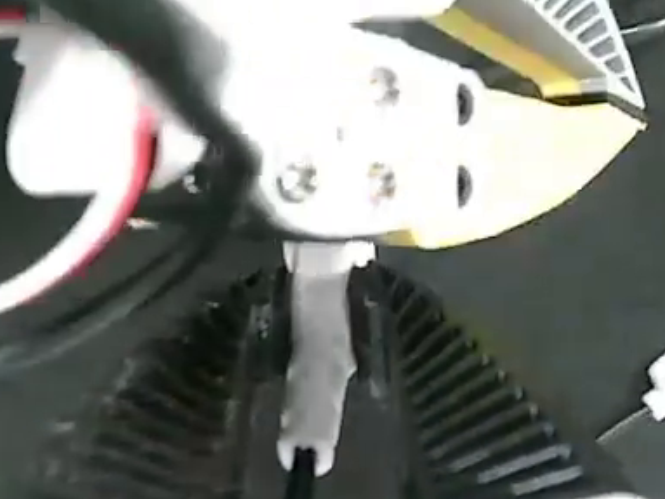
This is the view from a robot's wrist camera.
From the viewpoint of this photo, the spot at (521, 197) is 5.0 in away.
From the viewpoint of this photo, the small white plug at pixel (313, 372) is 5.2 in away.
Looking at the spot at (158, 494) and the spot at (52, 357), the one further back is the spot at (52, 357).
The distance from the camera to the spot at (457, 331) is 4.4 in.
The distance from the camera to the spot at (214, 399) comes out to 4.0 in.
